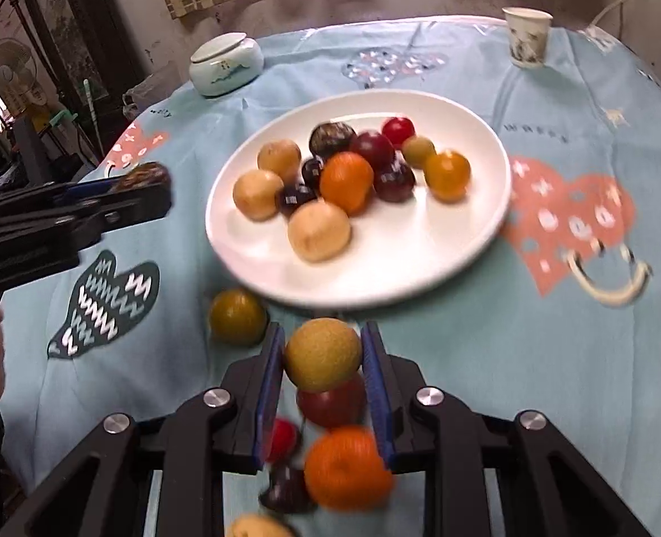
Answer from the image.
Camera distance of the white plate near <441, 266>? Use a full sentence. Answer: The white plate near <441, 266> is at a depth of 7.7 inches.
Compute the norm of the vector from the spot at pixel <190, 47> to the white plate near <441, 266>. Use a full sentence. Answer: The direct distance between the spot at pixel <190, 47> and the white plate near <441, 266> works out to 61.2 inches.
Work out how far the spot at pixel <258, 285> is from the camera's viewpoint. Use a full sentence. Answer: As far as I can tell, the spot at pixel <258, 285> is 8.6 inches from the camera.
